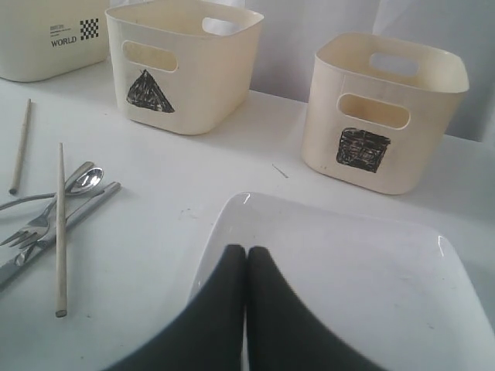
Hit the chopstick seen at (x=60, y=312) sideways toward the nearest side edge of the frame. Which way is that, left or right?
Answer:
left
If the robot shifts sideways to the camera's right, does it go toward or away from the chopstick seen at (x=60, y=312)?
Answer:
away from
